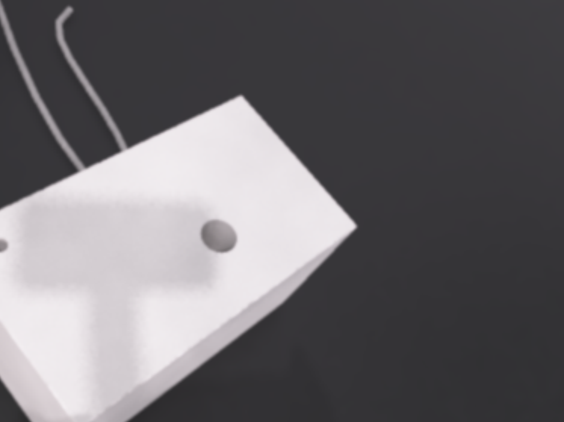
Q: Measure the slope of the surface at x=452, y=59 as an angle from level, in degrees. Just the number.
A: 0
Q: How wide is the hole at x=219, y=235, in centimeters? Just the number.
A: 1.3
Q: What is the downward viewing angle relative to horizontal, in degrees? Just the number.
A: 51
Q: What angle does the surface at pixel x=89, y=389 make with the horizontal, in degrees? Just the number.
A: 0
